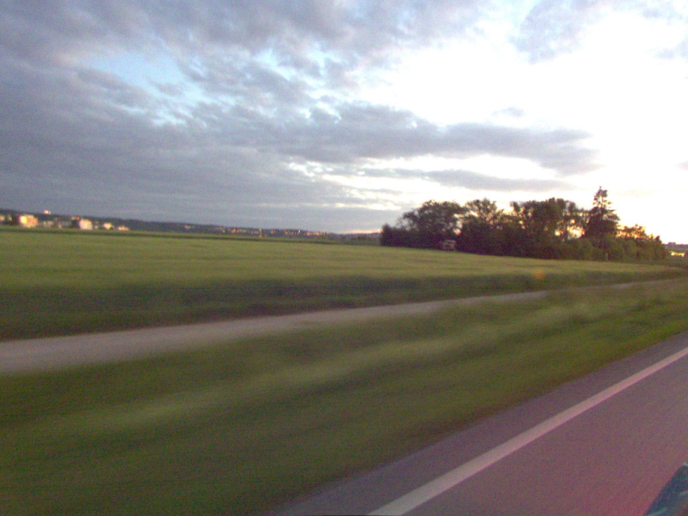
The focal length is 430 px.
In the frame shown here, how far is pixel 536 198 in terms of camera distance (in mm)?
71187

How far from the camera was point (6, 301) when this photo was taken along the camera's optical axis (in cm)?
1000

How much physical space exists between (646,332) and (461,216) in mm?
67083

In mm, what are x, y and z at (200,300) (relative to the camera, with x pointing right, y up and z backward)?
(-4194, -1205, -12645)

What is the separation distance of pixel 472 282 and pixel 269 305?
11.1 m

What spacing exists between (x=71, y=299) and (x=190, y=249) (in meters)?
19.3

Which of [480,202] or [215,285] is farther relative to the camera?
[480,202]

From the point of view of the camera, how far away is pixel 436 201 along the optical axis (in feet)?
256

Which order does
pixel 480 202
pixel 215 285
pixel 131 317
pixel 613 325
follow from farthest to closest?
pixel 480 202
pixel 215 285
pixel 131 317
pixel 613 325

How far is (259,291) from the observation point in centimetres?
1379

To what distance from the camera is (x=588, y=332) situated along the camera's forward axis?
8.91m

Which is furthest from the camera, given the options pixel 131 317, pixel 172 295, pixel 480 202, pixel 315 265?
pixel 480 202

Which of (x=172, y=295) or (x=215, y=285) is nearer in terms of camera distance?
(x=172, y=295)

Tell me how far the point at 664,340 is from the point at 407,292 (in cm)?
1002

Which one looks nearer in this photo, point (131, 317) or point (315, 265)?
point (131, 317)

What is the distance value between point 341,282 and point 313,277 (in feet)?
3.56

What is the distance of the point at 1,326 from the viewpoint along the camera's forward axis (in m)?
8.93

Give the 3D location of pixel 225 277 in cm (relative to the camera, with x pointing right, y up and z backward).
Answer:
(-390, -61, -1418)

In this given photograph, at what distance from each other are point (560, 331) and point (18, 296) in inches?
491

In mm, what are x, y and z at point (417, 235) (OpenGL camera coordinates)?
(13427, 3859, -77064)

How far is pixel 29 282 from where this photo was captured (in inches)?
446

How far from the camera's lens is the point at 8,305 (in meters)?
9.72

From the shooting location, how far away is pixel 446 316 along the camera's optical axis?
1125 cm
